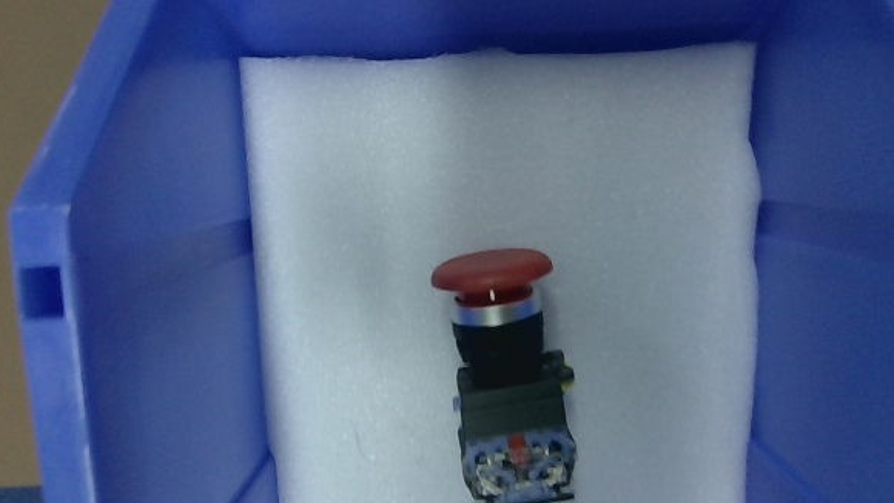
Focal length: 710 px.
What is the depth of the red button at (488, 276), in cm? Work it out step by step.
Physical size ≈ 3.6 cm
Edges: (432, 283), (550, 270)
Size in pixels = √((550 − 432)² + (283 − 270)²) = 119 px
Depth = focal length × physical size ÷ size in pixels = 710 × 3.6 ÷ 119 = 21.5 cm
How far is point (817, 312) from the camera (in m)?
0.205
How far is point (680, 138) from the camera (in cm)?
23.7
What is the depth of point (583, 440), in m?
0.254
